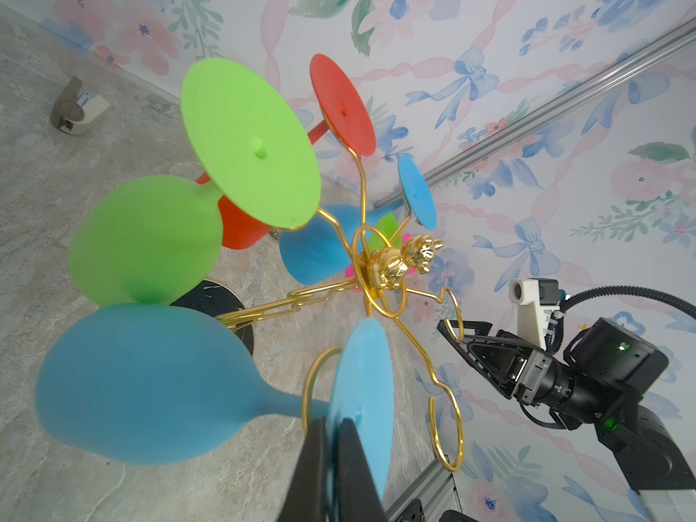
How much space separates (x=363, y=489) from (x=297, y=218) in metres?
0.104

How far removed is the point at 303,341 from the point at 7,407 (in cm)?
36.6

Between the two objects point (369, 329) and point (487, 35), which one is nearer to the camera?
point (369, 329)

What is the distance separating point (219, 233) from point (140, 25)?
16.29 inches

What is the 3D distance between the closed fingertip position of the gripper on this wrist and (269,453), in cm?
39.0

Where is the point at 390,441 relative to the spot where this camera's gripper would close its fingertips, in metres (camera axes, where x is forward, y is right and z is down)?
(0.043, 0.026, 0.025)

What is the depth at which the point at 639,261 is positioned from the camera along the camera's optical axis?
0.649 metres

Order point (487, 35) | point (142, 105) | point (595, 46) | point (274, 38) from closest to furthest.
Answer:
point (142, 105)
point (274, 38)
point (487, 35)
point (595, 46)

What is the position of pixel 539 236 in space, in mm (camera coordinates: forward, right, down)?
(761, 472, -56)

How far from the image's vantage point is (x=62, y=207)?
30.6 cm

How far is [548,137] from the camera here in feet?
2.561

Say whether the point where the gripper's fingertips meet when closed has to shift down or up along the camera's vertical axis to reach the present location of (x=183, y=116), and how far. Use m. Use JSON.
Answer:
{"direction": "up", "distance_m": 0.102}

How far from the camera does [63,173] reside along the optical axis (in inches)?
12.45

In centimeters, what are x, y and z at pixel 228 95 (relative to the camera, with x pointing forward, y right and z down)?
(12.7, -5.3, -6.8)

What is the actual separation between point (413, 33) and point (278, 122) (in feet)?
1.637

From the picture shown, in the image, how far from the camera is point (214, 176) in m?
0.105

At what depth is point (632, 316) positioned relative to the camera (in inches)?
25.22

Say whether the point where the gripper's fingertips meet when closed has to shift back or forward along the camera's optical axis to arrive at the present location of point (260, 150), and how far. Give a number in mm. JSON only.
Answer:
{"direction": "forward", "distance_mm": 42}

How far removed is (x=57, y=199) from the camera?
1.000 feet

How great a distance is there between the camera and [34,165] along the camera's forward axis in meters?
0.298

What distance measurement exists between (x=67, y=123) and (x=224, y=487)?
448 millimetres

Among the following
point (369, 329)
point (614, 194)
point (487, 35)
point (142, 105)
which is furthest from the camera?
point (614, 194)

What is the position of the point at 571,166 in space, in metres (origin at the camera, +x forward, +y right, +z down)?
(0.743, 0.533, -0.210)

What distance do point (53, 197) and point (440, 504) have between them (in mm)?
916

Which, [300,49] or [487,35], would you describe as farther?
[487,35]

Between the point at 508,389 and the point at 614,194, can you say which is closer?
the point at 508,389

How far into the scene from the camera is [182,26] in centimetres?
41.3
